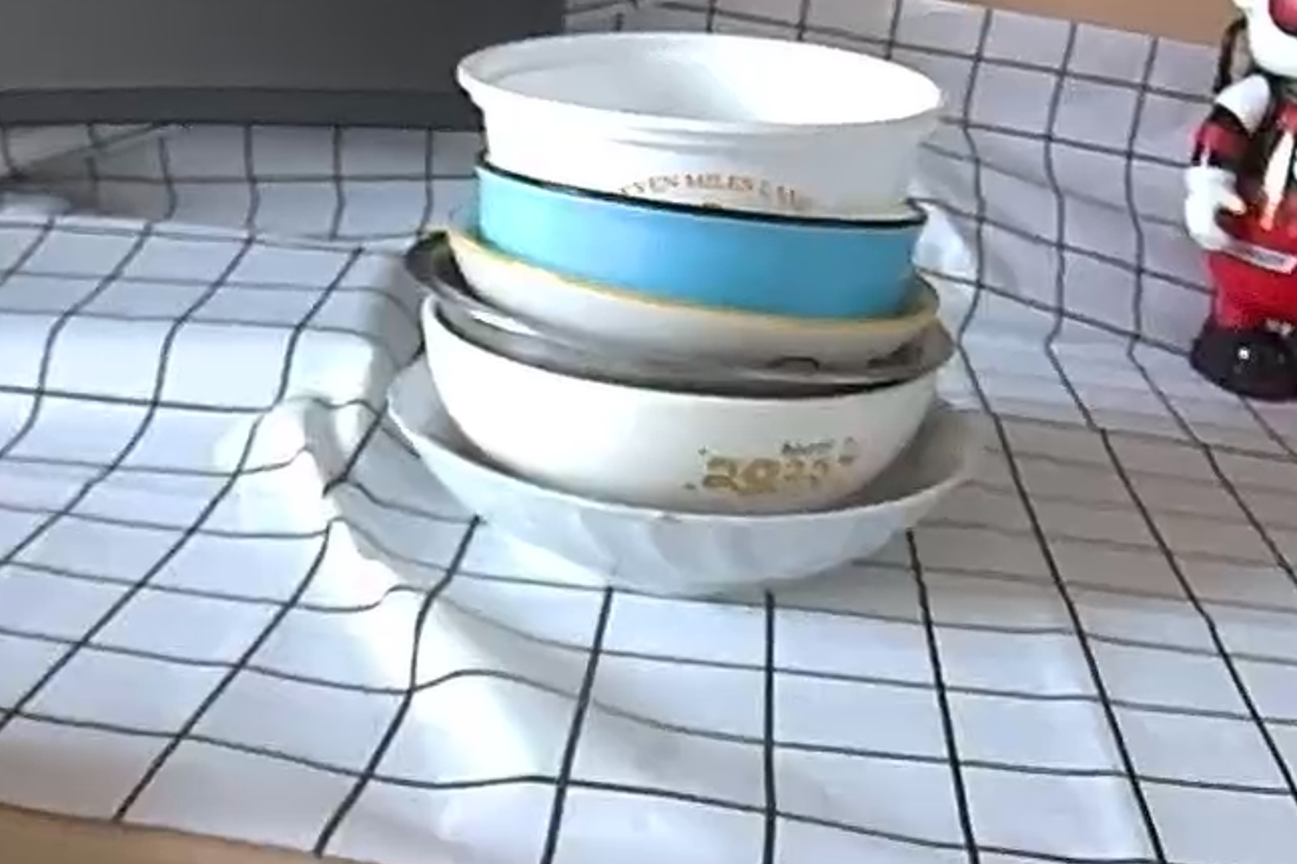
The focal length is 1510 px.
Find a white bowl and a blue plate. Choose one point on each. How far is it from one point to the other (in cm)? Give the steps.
White bowl: at (780, 127), depth ~ 40.4 cm
Blue plate: at (692, 253), depth ~ 41.4 cm
Gap across the image ~ 4.3 cm
Depth gap = 41.4 - 40.4 = 1.0 cm
Straight-line distance = sqrt(gap across the image**2 + depth gap**2) = sqrt(4.3**2 + 1.0**2) = 4.4 cm
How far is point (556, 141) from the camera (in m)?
0.414
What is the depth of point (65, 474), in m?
0.504
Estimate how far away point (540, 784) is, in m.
0.350
